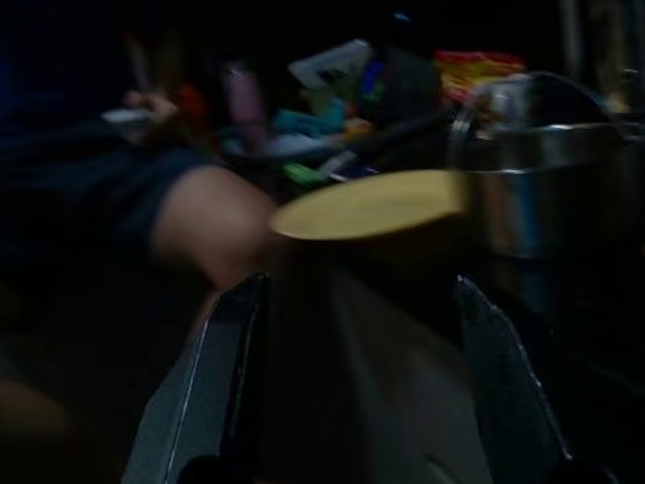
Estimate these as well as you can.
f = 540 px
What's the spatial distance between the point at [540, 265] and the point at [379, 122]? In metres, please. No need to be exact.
0.80m

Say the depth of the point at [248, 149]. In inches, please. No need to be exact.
47in

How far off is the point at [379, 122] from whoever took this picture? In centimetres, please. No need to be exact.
111cm

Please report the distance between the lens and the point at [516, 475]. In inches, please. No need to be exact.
3in

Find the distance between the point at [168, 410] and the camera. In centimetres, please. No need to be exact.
7cm

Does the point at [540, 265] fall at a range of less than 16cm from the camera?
nope

